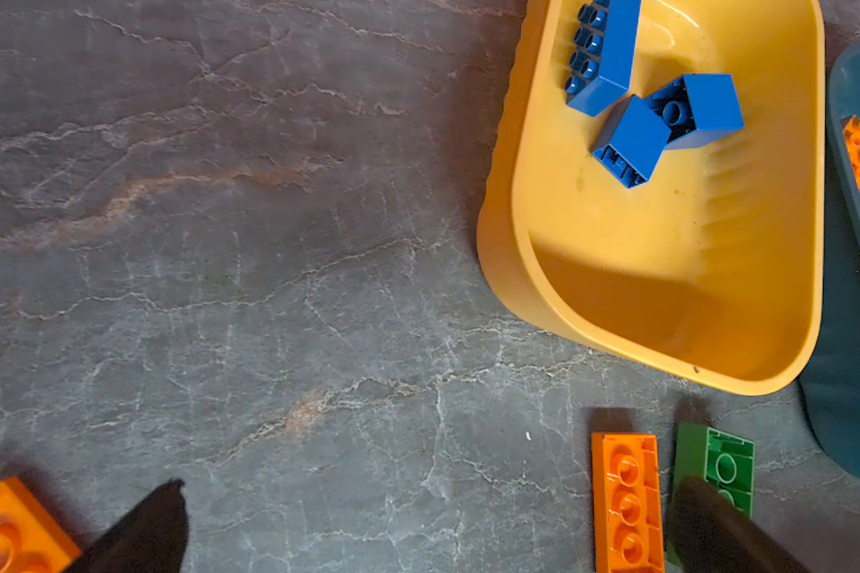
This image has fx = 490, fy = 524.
In photo terms, if a rope tied to the orange brick at (631, 571) is pulled leftwards, does the orange brick at (631, 571) move toward the centre or away from the centre?
[1] toward the centre [2] away from the centre
[1] toward the centre

Relative to the yellow tub at (675, 274), is the camera's pointing error a leftward one?
[1] no [2] yes
[2] yes

